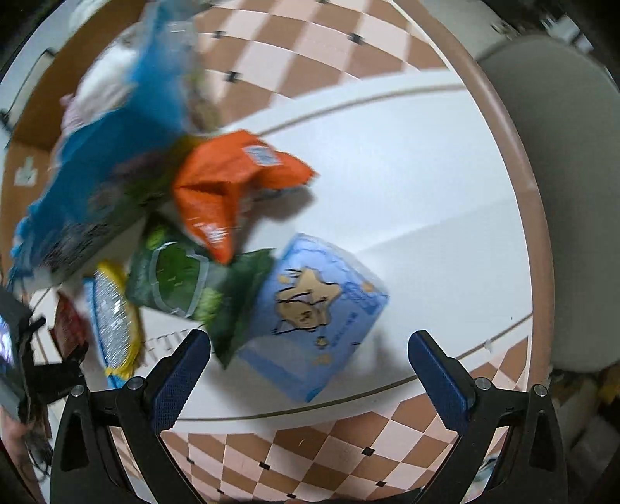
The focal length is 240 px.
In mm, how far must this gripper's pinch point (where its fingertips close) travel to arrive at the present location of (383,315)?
48

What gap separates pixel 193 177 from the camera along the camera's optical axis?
0.103 metres

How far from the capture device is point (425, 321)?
140 millimetres

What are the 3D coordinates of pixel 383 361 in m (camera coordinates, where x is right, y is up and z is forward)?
(0.050, -0.066, 0.146)

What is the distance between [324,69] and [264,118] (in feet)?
0.197

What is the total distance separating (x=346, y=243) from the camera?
142 mm

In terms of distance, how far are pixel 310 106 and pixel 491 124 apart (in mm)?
140

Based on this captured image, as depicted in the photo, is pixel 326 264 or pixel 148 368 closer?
pixel 326 264

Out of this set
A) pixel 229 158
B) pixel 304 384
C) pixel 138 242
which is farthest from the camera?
pixel 138 242

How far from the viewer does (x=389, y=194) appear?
13.6 centimetres

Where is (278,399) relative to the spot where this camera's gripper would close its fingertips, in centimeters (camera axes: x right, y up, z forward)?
(-2.3, -6.5, 2.7)

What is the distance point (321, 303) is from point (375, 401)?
0.096m

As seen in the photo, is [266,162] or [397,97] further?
[397,97]

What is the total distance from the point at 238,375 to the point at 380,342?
0.105m

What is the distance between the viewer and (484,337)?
136 millimetres

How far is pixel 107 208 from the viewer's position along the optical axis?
11.0 cm

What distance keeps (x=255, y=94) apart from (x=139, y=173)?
9.8 centimetres

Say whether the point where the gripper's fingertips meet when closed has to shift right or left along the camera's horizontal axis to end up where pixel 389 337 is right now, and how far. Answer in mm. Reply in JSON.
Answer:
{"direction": "right", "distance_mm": 51}

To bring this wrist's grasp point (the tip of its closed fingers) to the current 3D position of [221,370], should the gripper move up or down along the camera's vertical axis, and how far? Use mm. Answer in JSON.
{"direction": "down", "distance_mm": 45}

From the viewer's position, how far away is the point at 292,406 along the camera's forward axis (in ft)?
0.513

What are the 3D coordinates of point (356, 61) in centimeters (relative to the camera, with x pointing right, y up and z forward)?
(3.5, 14.9, 12.7)

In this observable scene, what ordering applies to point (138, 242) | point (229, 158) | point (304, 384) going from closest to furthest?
point (229, 158)
point (304, 384)
point (138, 242)

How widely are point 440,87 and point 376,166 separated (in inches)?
3.65

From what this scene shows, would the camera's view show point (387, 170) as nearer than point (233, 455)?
Yes

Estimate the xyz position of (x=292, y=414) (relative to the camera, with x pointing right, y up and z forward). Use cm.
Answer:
(-1.2, -11.6, 15.7)

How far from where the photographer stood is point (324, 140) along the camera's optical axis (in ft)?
0.449

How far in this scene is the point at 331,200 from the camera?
140mm
